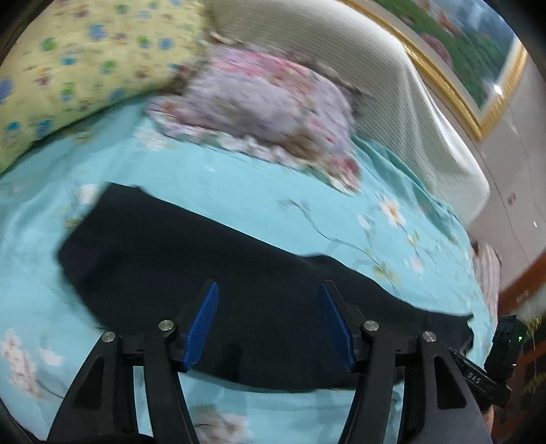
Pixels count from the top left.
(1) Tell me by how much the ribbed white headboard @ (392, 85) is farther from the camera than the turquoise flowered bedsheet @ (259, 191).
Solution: 2.2 inches.
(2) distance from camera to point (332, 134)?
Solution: 15.9 inches.
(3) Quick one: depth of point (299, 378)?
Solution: 6.7 inches.
